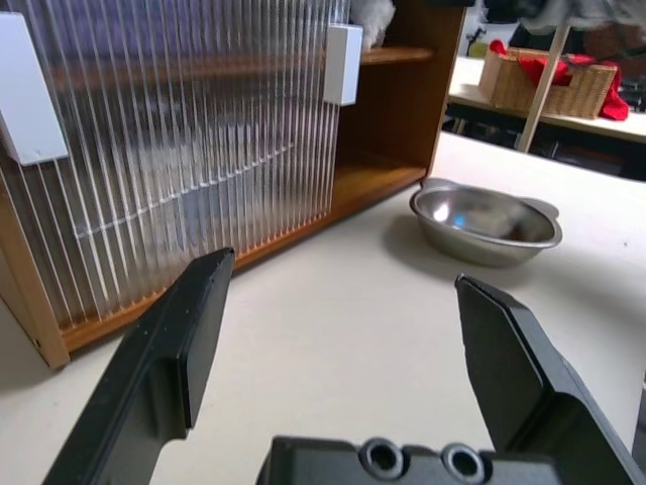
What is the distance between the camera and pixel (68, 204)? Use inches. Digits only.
8.4
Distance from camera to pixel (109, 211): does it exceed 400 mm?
nope
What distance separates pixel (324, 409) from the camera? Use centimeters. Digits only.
23.0
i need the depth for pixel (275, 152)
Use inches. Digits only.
12.4
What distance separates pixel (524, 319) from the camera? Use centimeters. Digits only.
8.5
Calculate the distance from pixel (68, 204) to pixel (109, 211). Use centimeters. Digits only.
2.3
